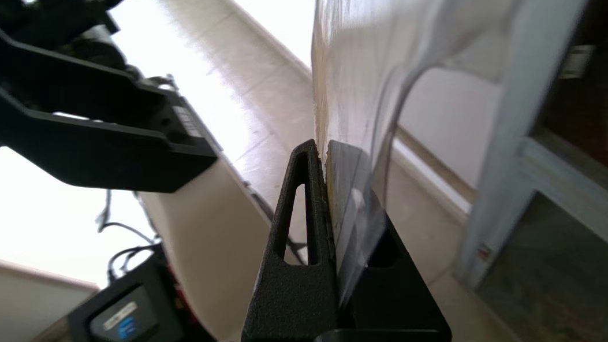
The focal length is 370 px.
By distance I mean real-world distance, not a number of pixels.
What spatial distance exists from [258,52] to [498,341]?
1.63 metres

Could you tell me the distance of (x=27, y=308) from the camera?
1189mm

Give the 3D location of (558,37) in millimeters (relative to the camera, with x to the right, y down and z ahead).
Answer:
(181, -95, 269)

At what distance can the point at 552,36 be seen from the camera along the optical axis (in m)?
0.27

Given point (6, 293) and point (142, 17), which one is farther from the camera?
point (142, 17)

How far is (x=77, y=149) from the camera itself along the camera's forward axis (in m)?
0.21

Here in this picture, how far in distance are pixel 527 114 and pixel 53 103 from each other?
0.40 m

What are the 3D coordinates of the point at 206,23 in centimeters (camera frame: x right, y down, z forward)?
(-59.6, -90.2, 225.3)

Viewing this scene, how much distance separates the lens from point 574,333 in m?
0.63

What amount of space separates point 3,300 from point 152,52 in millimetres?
1628

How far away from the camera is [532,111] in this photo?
347mm

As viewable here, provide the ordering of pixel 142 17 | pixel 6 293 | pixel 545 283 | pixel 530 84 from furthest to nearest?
pixel 142 17 > pixel 6 293 > pixel 545 283 > pixel 530 84

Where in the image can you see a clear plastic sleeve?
[376, 70]

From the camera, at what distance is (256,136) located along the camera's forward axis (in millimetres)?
1732

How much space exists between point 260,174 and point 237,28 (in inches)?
39.05

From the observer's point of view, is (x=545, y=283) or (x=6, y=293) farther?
(x=6, y=293)

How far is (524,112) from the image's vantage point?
1.166 feet

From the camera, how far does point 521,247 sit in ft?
1.89
